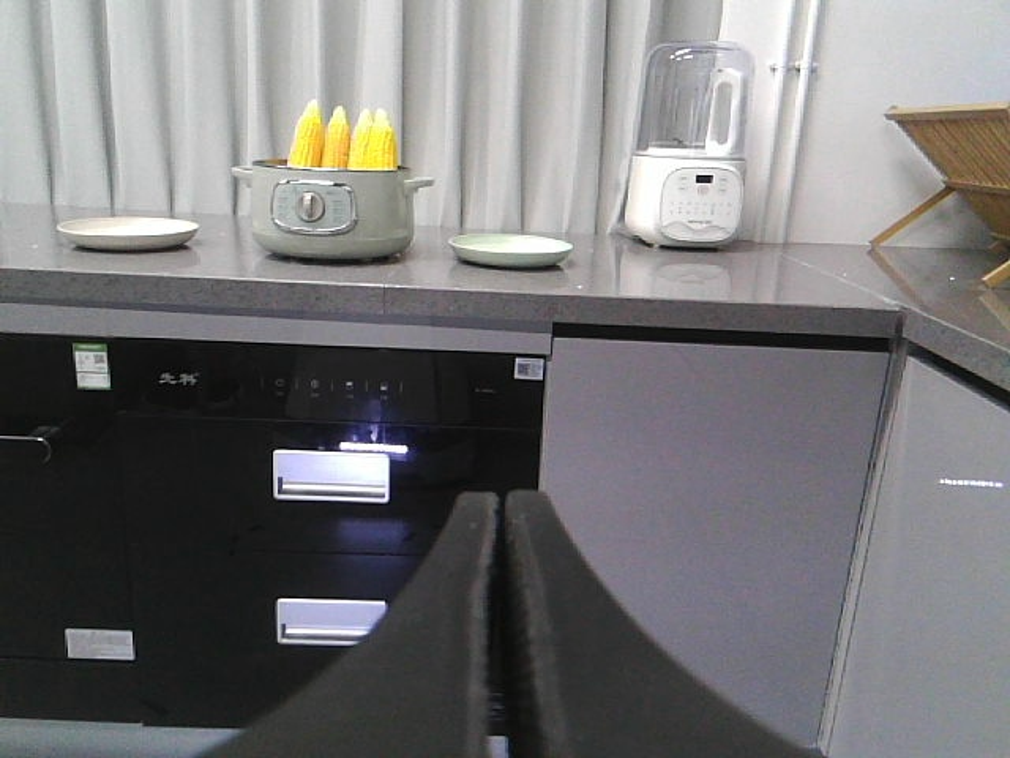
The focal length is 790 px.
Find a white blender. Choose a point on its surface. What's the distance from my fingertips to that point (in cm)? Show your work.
Where the fingertips would meet: at (507, 551), depth ≈ 12.0 cm
White blender: at (685, 182), depth ≈ 141.1 cm
Forward = object depth - fingertip depth = 141.1 - 12.0 = 129.1 cm
Right of the fingertips ≈ 32.0 cm
Down from the fingertips ≈ -34.0 cm
Straight-line distance = √(forward² + right² + down²) = √(129.1² + 32.0² + (-34.0)²) = 137.3 cm
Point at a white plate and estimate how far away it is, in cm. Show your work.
Position in the image: (548, 253)
Edge pixels: (455, 251), (570, 251)
Size in pixels = 570 - 455 = 115 px
True size ≈ 17.7 cm
Distance from the camera = focal length × true size / size in pixels = 790 × 17.7 / 115 = 121.6 cm
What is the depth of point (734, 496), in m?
1.130
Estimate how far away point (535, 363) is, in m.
1.070
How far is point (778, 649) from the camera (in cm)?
120.7
